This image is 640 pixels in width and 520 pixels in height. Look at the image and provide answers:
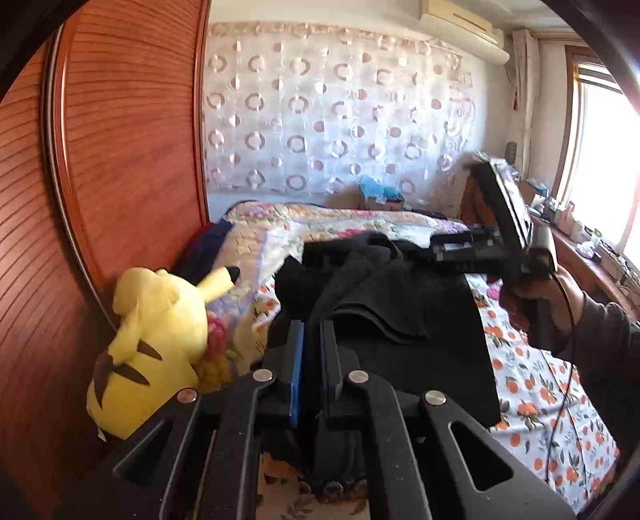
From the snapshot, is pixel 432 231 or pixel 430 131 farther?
pixel 430 131

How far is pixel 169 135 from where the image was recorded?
61.1 centimetres

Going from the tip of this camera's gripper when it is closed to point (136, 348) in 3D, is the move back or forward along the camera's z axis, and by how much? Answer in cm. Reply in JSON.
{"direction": "forward", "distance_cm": 19.1}

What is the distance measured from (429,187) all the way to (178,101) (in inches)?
76.14

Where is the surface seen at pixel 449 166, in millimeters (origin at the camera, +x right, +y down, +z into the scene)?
(1157, -873, 1747)

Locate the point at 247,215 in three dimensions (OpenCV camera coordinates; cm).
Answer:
(-31.5, -25.1, 113.2)

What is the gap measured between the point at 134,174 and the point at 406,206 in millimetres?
1975

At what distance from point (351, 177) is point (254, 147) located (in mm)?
793

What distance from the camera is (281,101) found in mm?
1470

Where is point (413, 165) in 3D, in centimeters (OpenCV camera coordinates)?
(81.8, -84.1, 178.1)

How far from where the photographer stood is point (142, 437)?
45 millimetres

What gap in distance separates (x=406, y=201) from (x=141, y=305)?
203.4cm

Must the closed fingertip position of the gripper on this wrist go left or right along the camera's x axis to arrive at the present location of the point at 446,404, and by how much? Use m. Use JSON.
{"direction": "right", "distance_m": 0.043}

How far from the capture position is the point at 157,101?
47.8 centimetres

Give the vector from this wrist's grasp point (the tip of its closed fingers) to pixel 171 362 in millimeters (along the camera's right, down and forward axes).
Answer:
(-253, 131, 232)

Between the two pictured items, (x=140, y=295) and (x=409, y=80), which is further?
(x=409, y=80)

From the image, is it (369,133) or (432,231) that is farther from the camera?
(369,133)

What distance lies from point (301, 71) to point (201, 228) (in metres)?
1.327

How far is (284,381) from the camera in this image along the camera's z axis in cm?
7.8

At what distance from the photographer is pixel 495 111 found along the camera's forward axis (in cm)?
140.8

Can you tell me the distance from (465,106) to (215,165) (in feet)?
6.967

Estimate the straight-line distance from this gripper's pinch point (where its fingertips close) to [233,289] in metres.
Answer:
0.572

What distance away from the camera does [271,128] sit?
1.593 metres

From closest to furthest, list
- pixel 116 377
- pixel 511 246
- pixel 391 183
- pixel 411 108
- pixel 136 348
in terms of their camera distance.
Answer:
pixel 511 246 → pixel 116 377 → pixel 136 348 → pixel 411 108 → pixel 391 183

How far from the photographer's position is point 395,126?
1603mm

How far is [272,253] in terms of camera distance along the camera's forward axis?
0.872m

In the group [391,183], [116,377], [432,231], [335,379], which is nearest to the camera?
[335,379]
